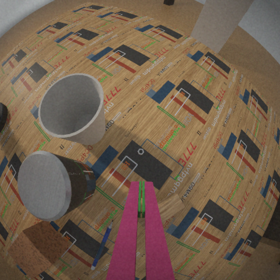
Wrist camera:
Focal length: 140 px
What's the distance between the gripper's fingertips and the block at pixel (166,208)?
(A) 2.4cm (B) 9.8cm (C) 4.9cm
B
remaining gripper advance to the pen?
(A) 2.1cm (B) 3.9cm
A
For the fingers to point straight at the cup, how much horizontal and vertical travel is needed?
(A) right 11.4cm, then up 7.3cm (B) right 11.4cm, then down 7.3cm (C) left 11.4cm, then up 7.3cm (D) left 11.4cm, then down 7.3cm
C
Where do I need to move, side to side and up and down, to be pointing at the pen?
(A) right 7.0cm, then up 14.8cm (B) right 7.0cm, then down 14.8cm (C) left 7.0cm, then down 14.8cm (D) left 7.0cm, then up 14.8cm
C
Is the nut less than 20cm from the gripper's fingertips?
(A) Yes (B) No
A
